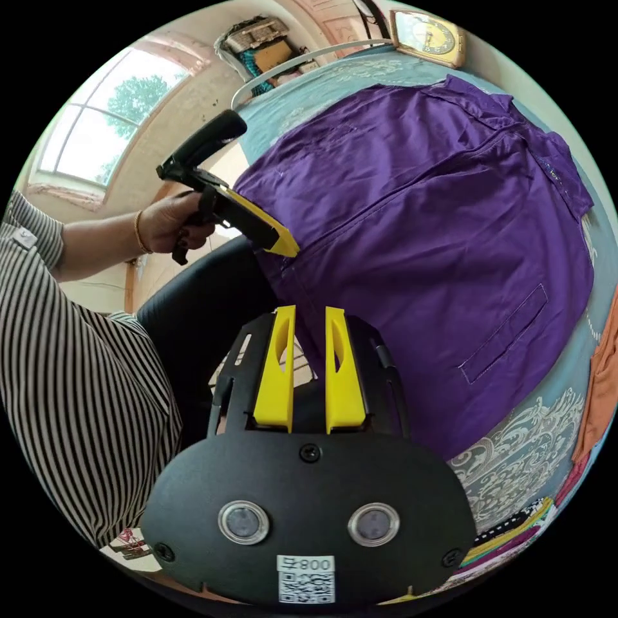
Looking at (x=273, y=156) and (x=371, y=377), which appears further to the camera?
(x=273, y=156)

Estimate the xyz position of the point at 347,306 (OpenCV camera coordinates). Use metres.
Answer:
(0.042, -0.011, 0.217)

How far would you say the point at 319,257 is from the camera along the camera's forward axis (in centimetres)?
22.6

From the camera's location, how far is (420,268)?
18.9cm

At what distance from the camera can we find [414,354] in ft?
0.624

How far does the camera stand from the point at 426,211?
0.184m

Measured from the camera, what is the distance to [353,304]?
214 millimetres

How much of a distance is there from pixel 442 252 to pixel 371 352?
0.188 metres

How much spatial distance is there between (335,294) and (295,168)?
234mm

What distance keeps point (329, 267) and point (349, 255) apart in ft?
0.097

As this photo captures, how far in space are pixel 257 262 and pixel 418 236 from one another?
0.230 metres

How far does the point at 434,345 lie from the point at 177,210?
330 mm

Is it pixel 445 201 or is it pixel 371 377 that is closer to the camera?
pixel 371 377

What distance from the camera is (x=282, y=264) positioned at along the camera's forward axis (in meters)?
0.245

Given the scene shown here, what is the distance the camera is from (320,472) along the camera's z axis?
0.040m

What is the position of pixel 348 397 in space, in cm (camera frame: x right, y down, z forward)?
(1.4, 3.3, 6.7)

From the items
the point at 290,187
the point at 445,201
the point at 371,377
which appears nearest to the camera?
the point at 371,377

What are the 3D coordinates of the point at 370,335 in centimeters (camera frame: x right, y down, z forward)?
(3.2, 1.1, 9.7)

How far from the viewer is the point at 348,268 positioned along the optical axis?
215mm

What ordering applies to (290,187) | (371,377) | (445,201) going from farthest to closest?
(290,187)
(445,201)
(371,377)

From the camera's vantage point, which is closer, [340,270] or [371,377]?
[371,377]

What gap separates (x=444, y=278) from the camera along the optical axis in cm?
18.0

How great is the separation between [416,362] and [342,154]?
33.1 cm
